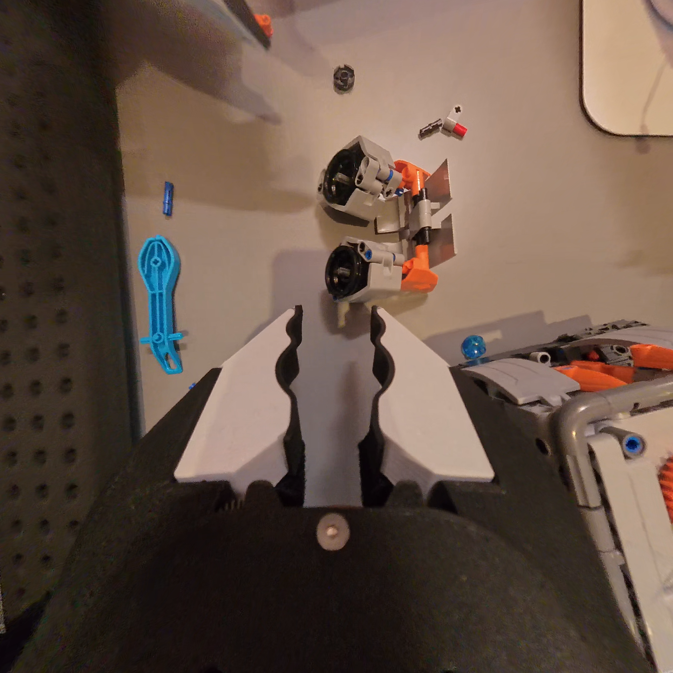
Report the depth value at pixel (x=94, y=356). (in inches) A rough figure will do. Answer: About 7 in.
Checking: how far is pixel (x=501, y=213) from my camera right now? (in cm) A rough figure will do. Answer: The camera is 21 cm from pixel (x=501, y=213).
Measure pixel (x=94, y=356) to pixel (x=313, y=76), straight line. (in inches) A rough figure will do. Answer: Roughly 10 in in a straight line.
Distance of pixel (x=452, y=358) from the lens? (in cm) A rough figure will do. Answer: Close to 20 cm.
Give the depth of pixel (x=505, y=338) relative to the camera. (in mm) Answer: Approximately 204 mm.
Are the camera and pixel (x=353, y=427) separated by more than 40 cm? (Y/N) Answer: N
